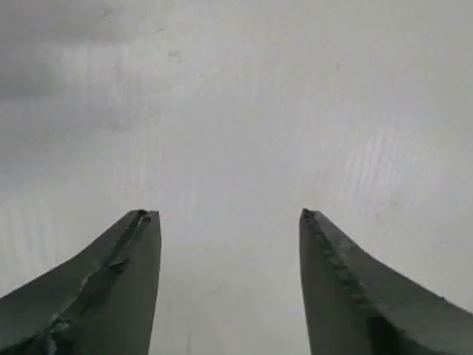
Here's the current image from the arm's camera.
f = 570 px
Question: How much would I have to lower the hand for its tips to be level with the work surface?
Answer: 2.9 inches

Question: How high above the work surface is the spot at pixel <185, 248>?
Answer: 0.0 inches

